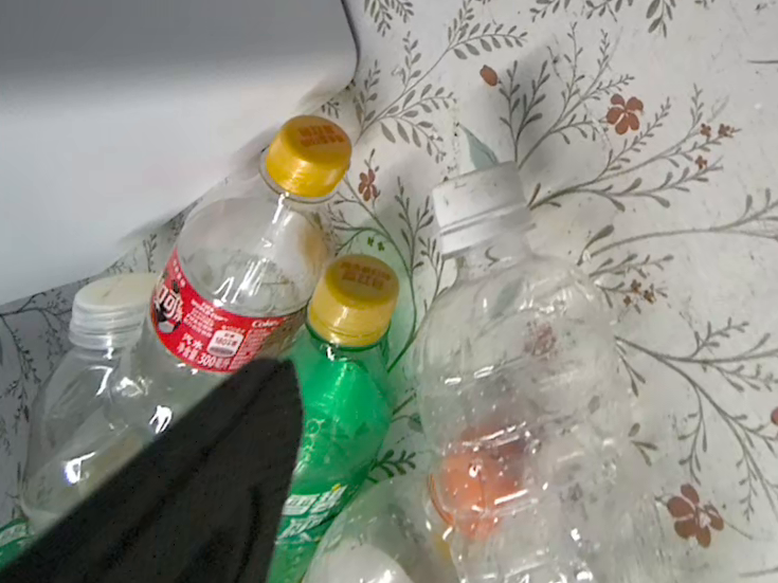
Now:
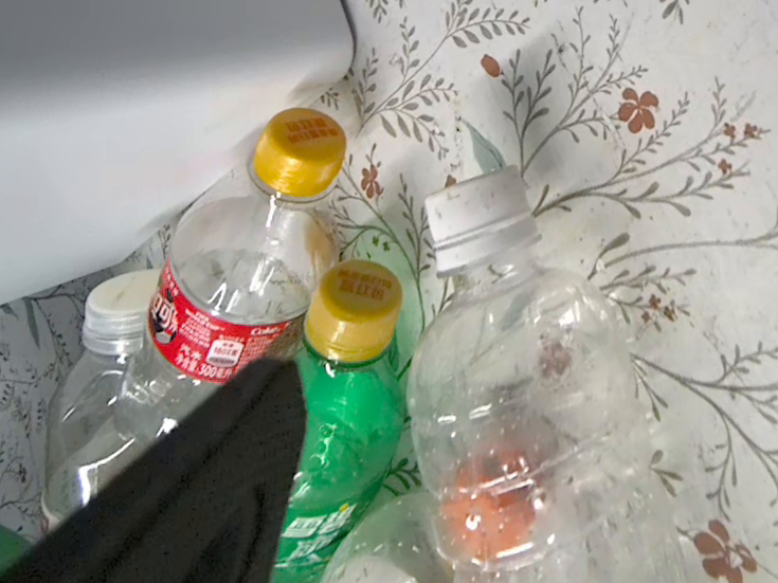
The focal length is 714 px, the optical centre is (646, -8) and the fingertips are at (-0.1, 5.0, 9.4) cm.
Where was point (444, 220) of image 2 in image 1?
[450, 207]
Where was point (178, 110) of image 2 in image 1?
[187, 113]
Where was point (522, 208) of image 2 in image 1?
[519, 199]
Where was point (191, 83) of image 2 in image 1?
[205, 83]
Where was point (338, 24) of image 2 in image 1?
[343, 38]
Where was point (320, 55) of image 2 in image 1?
[327, 65]
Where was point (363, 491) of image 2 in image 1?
[353, 475]
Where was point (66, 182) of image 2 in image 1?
[64, 183]
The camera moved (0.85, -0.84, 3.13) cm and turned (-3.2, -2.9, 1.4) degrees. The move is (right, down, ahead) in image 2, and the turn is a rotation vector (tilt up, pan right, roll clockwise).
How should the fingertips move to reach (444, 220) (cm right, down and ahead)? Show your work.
Same point in image 1: (450, 207)
Lens distortion: small
With the camera's turn undone = (450, 207) rotated by (3.2, 2.9, -1.4) degrees = (496, 166)
Disparity in y = 166 - 220 = -54 px
Pixels from centre = 166 - (-8) = 174 px
Depth = (focal length * move down - pixels from centre * move ahead) / disparity = (714 * (-0.84) - 174 * 3.13) / (-54) = (-599.76 - 544.62) / (-54) = -1144.38 / (-54) = 21.2 cm
Right of the camera ~ -6.0 cm
Down from the camera ~ 6.3 cm
Offset = (right, down, depth) - fingertips = (-6.0, 6.3, 21.2) - (-0.1, 5.0, 9.4) = (-5.9, 1.3, 11.8) cm
Between the fingers? no
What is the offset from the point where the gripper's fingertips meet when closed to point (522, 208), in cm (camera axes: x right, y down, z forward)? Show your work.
Same point in image 1: (519, 199)
Lens distortion: small
With the camera's turn undone = (519, 199) rotated by (3.2, 2.9, -1.4) degrees = (562, 158)
Disparity in y = 158 - 208 = -50 px
Pixels from centre = 158 - (-8) = 166 px
Depth = (focal length * move down - pixels from centre * move ahead) / disparity = (714 * (-0.84) - 166 * 3.13) / (-50) = (-599.76 - 519.58) / (-50) = -1119.34 / (-50) = 22.4 cm
Right of the camera ~ -3.9 cm
Down from the camera ~ 6.4 cm
Offset = (right, down, depth) - fingertips = (-3.9, 6.4, 22.4) - (-0.1, 5.0, 9.4) = (-3.8, 1.4, 13.0) cm
Between the fingers? no
